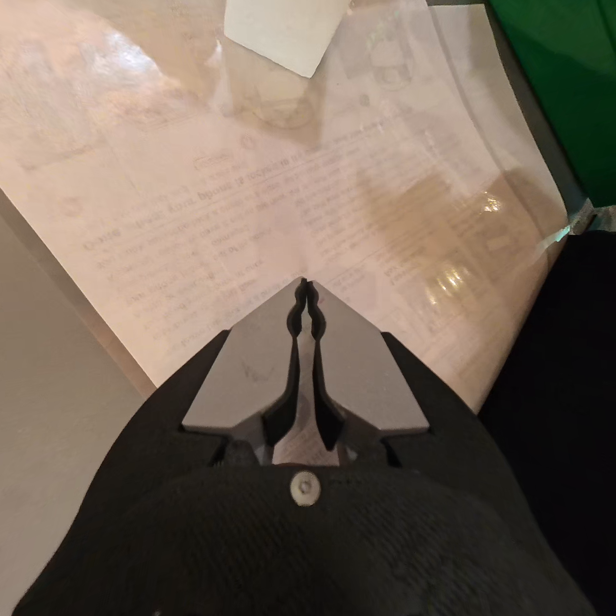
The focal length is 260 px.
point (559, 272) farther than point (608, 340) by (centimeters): 5.6
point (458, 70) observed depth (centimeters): 19.9
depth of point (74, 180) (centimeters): 11.1
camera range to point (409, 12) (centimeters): 18.1
